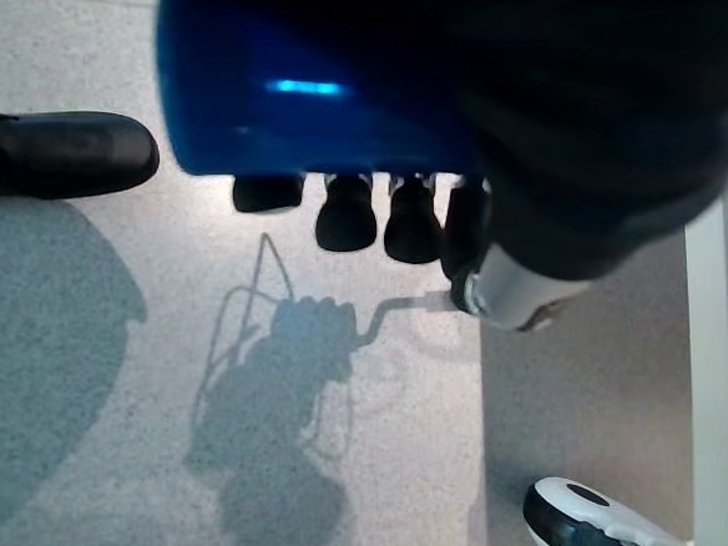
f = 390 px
Work out whether the spot at pixel x=355, y=454 or the spot at pixel x=507, y=303 is the more distant one.
the spot at pixel x=355, y=454
Depth reading at the spot at pixel x=34, y=89? I need it in inches. Roughly is fine.
13 inches
does the camera sit more than 26 inches from the spot at pixel x=65, y=509
nope
Where along the depth axis is the spot at pixel x=307, y=162, counting from the camera? I need it in inches. Roughly is fine.
3 inches
